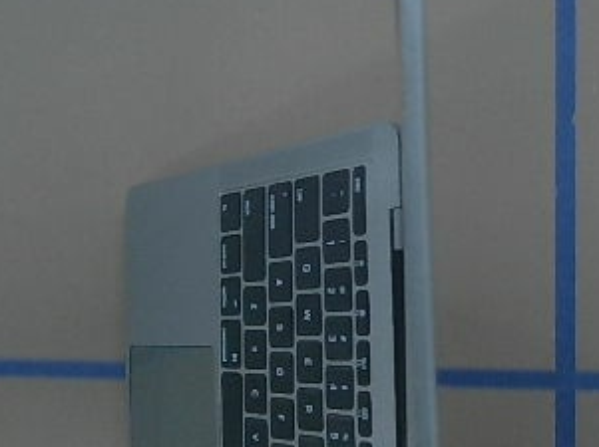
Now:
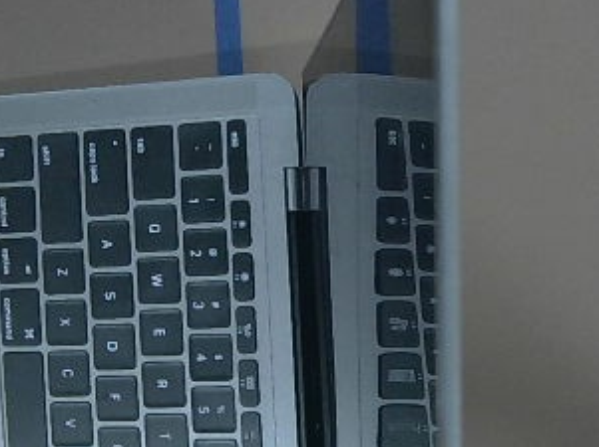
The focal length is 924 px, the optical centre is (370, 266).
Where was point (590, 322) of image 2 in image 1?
out of view
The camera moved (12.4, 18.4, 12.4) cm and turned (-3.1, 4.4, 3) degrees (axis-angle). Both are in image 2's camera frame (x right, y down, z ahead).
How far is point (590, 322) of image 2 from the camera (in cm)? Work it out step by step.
Match in image 1: out of view, so can't triangulate
Depth ≈ 34.8 cm
